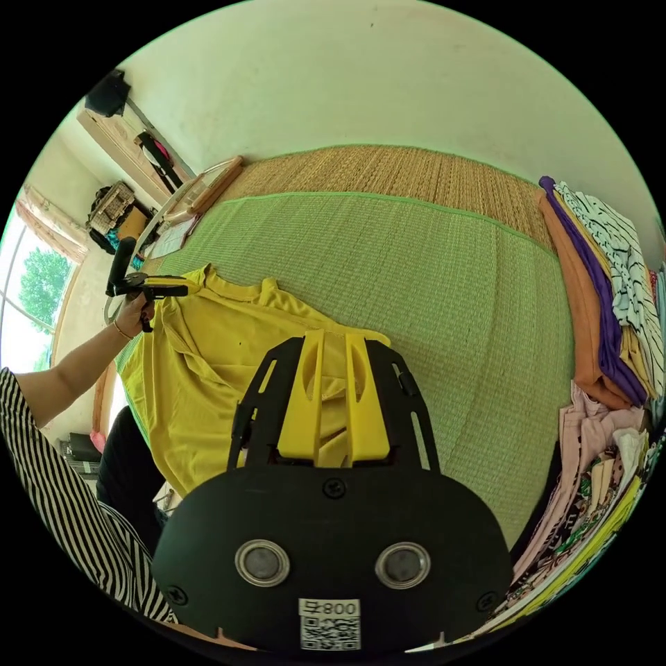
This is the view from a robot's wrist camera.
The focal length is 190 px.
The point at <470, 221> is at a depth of 32.8 centimeters.
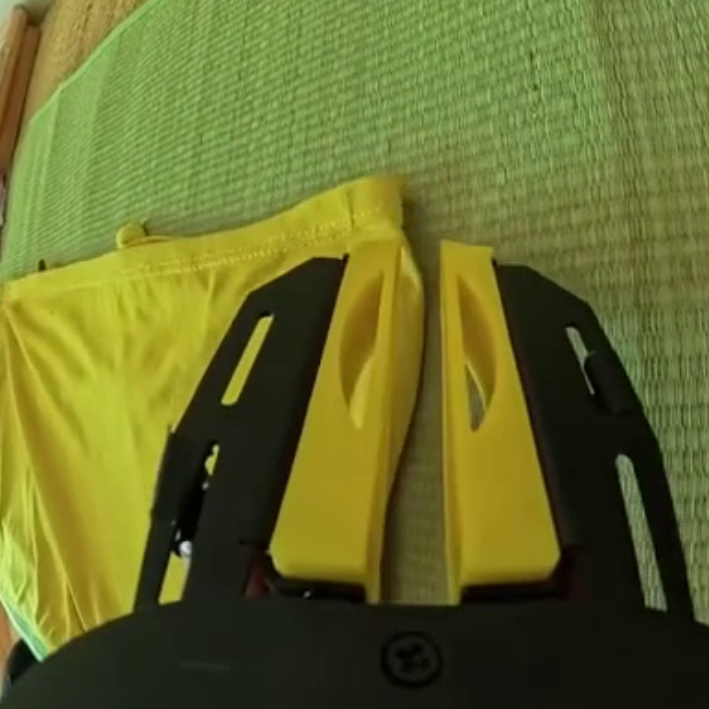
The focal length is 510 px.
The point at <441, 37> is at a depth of 26.1 centimeters.
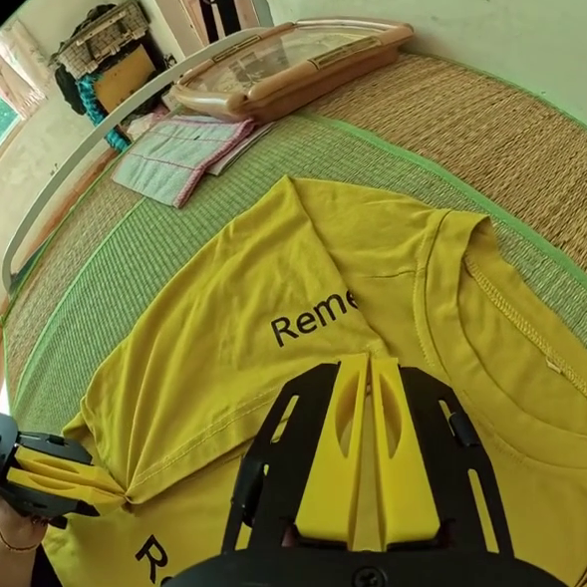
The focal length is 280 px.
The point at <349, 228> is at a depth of 31.8 centimeters.
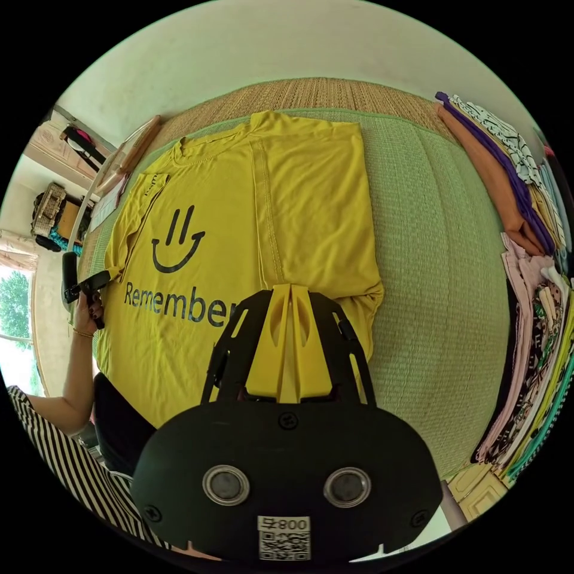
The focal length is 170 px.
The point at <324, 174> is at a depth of 25.1 centimeters.
